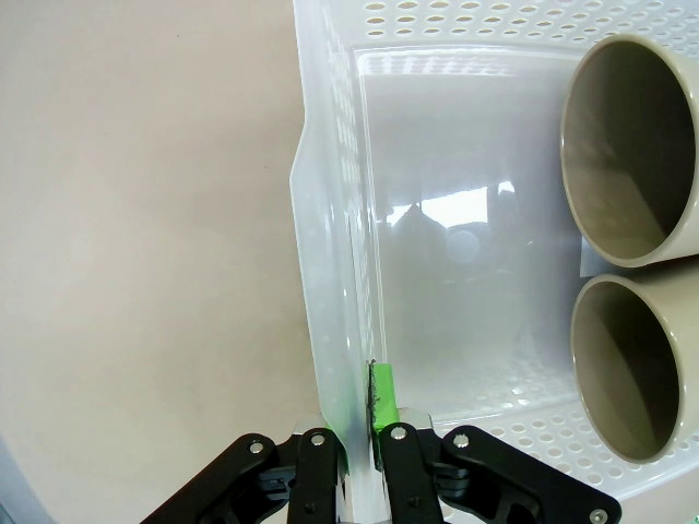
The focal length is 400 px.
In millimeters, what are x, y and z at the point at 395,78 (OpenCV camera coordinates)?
(26, -90, 169)

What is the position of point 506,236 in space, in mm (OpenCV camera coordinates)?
(81, -17, 183)

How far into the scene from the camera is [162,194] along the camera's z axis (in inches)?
7.32

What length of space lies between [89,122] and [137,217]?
62mm

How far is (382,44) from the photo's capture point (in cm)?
16.0

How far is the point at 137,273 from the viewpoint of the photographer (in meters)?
0.197

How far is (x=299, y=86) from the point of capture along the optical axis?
6.79 inches

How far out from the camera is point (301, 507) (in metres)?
0.080

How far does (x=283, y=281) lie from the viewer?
0.197 metres

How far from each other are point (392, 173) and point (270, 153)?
59mm

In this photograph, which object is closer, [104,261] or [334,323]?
[334,323]

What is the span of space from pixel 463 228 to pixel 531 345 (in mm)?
81

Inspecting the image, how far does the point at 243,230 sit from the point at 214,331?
58 millimetres

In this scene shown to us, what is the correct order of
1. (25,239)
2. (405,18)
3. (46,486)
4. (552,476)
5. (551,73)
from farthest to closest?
(46,486)
(25,239)
(551,73)
(405,18)
(552,476)

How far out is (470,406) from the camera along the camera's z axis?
215 millimetres

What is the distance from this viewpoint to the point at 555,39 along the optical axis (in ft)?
0.487

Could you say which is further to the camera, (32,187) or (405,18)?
(32,187)

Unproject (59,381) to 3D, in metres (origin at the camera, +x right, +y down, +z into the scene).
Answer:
(-0.194, 0.077, 0.218)

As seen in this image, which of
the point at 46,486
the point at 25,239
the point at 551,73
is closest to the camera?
the point at 551,73

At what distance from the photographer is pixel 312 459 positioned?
94 millimetres

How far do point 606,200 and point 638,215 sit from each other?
0.022 metres

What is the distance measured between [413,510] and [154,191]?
7.17 inches
